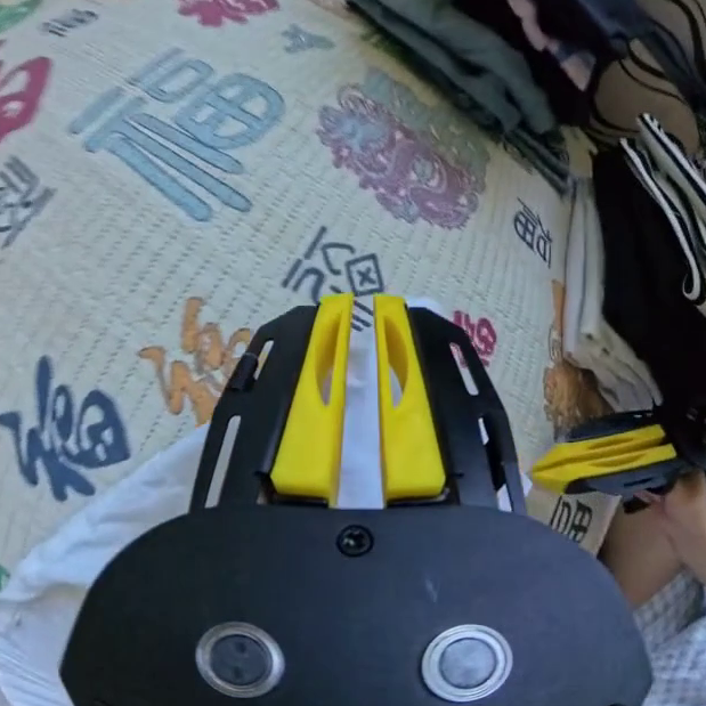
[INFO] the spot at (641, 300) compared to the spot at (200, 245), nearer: spot at (200, 245)
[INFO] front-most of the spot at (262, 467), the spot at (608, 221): spot at (262, 467)
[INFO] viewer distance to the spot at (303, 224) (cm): 20.9
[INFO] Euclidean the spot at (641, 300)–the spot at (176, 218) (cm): 38.8
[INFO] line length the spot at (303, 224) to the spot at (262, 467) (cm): 18.1
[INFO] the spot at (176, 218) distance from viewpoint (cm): 17.7
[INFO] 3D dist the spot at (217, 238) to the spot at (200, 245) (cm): 1.2
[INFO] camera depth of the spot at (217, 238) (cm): 18.7
